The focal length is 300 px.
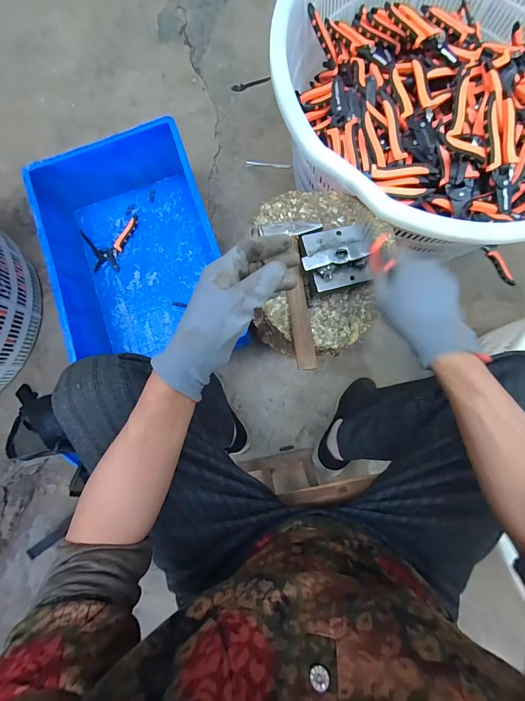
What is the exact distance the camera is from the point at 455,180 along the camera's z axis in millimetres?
493

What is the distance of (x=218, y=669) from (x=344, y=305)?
1.295 feet

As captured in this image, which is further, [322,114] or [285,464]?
[285,464]

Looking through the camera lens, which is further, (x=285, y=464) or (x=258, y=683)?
(x=285, y=464)

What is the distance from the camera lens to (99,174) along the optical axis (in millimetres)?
741

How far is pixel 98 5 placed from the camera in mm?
889

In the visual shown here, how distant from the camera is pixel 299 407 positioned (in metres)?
0.76

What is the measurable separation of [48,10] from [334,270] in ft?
4.14

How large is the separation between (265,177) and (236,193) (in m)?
0.09

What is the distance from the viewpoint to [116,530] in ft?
0.90

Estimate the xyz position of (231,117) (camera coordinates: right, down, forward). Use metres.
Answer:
(-0.085, -0.642, 0.837)

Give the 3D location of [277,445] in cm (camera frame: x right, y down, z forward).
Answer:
(3.8, 23.4, 75.0)

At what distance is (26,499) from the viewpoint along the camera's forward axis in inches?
29.11

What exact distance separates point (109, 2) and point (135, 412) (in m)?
1.29

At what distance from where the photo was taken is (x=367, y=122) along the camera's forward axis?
0.51 m

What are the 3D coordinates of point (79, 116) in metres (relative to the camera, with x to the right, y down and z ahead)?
(-0.522, -0.668, 0.868)

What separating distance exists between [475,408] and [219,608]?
27.0 centimetres

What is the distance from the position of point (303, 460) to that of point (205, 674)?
21.49 inches

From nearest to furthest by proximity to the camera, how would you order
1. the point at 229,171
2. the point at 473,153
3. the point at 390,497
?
the point at 390,497 < the point at 473,153 < the point at 229,171

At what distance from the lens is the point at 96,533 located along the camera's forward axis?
27.0 centimetres

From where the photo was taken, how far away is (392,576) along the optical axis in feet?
1.08

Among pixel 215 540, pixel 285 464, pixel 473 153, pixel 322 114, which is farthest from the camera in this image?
pixel 285 464
